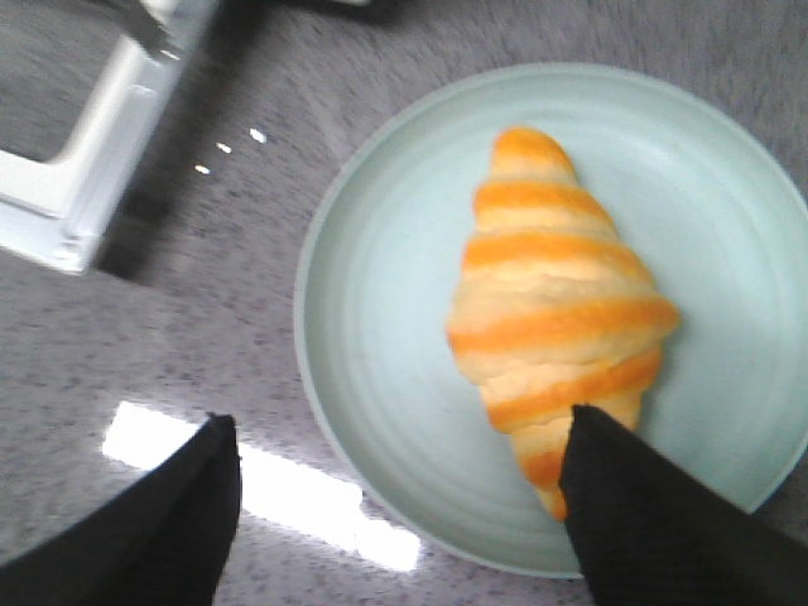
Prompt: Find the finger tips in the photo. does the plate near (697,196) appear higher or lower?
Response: higher

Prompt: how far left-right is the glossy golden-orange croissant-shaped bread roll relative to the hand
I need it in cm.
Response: 5.4 cm to the right

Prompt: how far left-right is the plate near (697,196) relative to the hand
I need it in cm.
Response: 12.2 cm to the right

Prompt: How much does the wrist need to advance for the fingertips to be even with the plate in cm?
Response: around 15.6 cm

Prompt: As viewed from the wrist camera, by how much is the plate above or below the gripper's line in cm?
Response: 1.6 cm up

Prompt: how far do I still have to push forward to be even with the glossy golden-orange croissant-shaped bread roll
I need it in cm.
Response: around 9.9 cm

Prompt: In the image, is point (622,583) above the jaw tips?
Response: no

